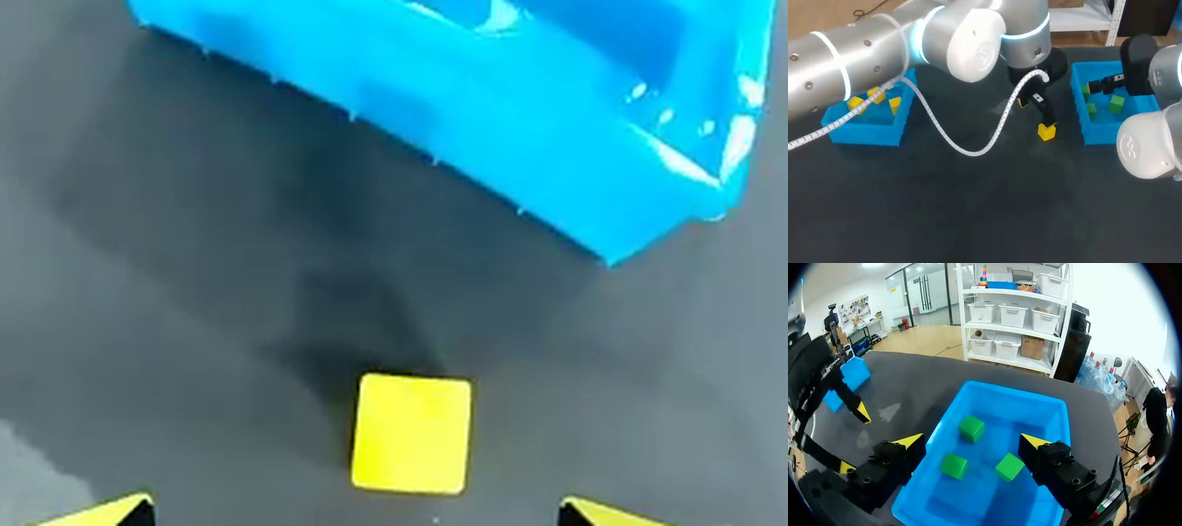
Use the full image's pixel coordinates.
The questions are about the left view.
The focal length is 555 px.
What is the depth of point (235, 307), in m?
0.184
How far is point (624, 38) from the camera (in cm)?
20.3
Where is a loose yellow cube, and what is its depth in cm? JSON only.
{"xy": [414, 435], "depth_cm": 14.4}
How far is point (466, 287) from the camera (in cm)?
18.7
